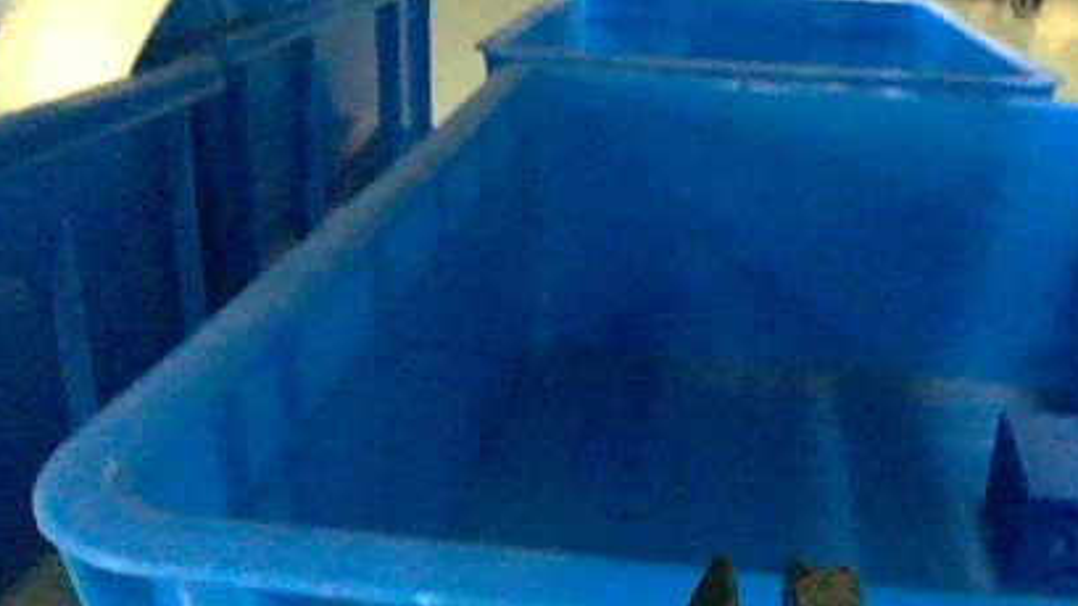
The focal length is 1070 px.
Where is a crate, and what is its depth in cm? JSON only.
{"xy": [768, 38], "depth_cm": 95.3}
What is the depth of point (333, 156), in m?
0.738
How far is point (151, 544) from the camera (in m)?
0.151
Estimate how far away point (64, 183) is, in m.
0.405
